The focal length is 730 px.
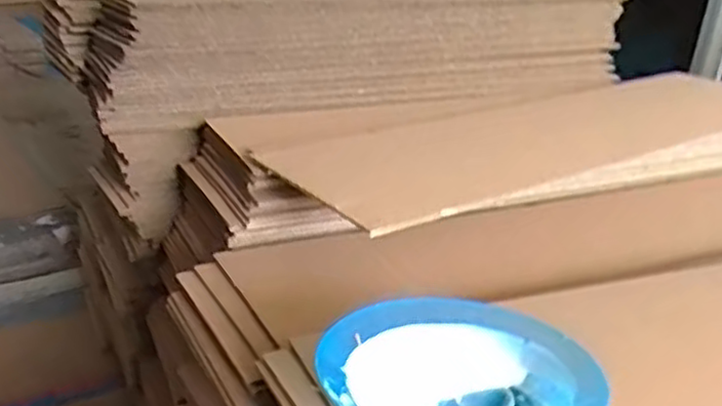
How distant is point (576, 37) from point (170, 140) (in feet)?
2.887

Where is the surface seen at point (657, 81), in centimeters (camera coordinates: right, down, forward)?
(60.7, -24.9, 156.9)

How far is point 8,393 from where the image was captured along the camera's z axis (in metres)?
1.585

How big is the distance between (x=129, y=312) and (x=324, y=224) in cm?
50.5

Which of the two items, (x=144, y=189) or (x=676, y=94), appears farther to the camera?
(x=676, y=94)

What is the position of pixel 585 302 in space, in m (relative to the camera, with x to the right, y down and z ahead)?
(0.234, 0.106, 0.784)

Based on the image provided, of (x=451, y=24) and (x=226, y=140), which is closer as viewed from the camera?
(x=226, y=140)

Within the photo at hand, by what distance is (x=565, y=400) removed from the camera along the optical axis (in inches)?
22.37

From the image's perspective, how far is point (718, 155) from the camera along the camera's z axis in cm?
135.8

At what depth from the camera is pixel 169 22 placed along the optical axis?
1.122 meters

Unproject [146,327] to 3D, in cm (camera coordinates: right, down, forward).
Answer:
(-39.5, 22.8, 130.0)

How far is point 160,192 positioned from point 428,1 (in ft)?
1.946

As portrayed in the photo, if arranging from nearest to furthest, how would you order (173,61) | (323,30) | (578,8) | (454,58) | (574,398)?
(574,398)
(173,61)
(323,30)
(454,58)
(578,8)

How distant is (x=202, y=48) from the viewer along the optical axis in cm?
117.1

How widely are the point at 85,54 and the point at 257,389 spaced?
967 mm

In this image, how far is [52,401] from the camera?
1454mm

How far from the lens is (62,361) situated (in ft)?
5.383

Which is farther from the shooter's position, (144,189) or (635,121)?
(635,121)

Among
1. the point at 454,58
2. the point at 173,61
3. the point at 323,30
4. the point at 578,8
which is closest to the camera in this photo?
the point at 173,61

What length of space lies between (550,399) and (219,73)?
0.823 m

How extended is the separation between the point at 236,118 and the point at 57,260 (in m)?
1.152

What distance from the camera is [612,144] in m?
1.302

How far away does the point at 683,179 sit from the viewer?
1305 millimetres
